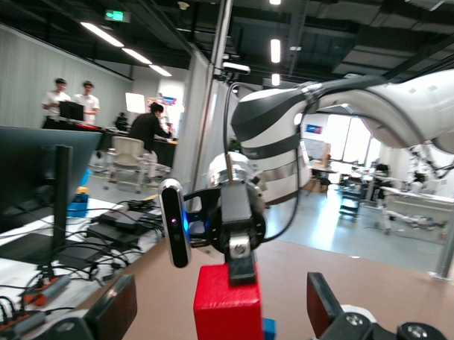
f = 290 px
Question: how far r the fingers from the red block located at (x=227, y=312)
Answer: around 114mm

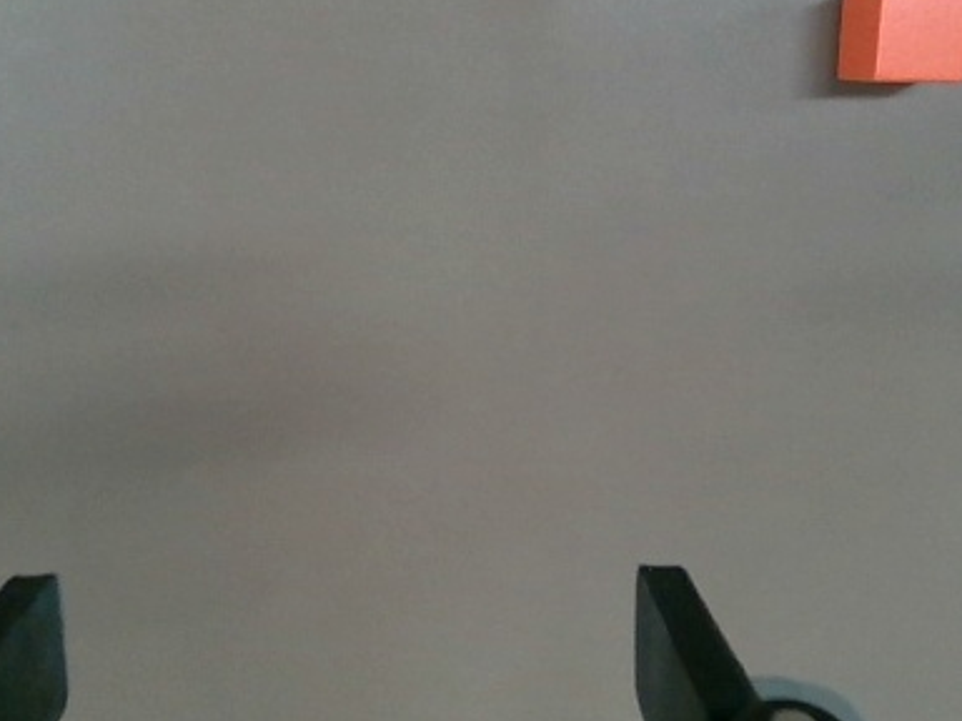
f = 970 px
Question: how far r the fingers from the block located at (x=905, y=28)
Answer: around 442mm

